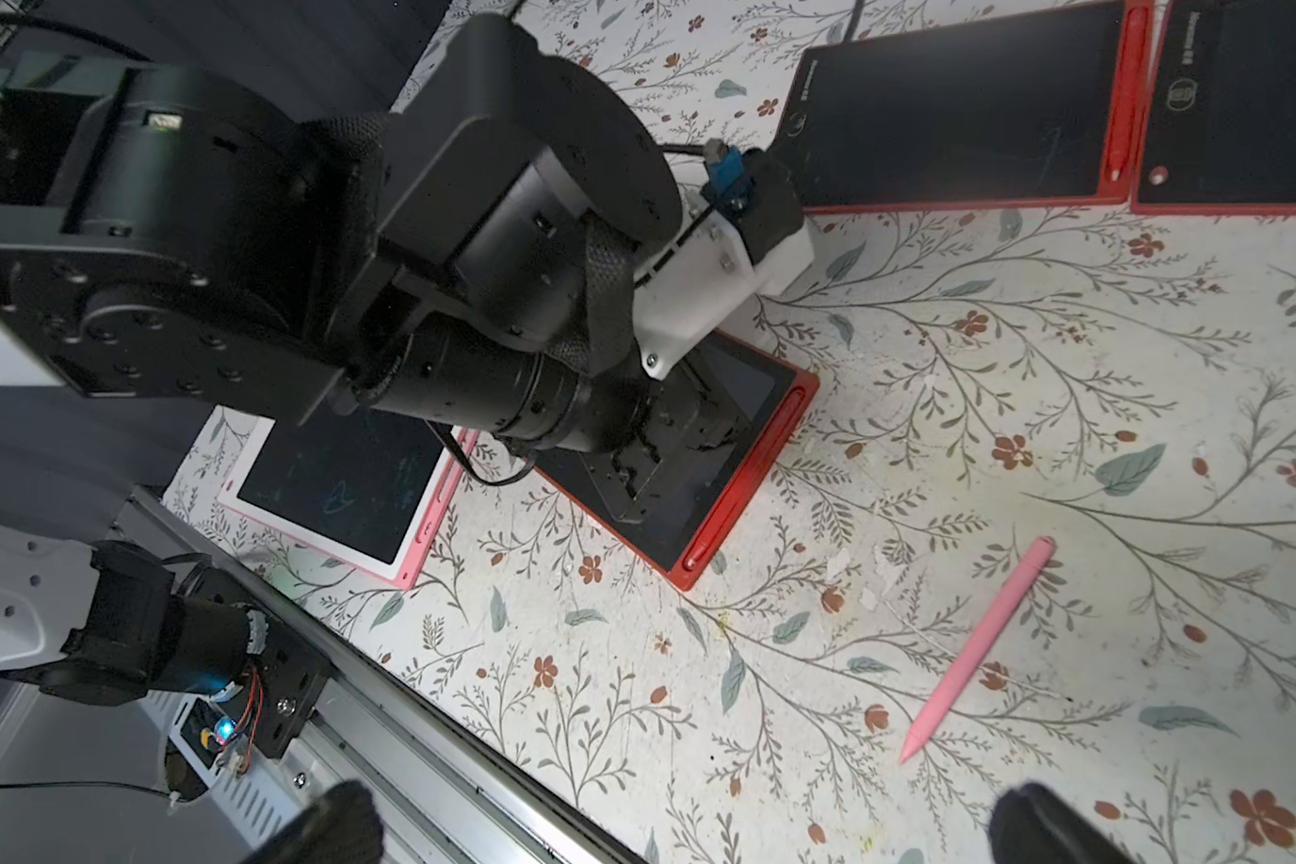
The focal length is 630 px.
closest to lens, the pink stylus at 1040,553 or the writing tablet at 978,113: The pink stylus
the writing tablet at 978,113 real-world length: 8.5 in
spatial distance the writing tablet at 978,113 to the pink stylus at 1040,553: 10.2 in
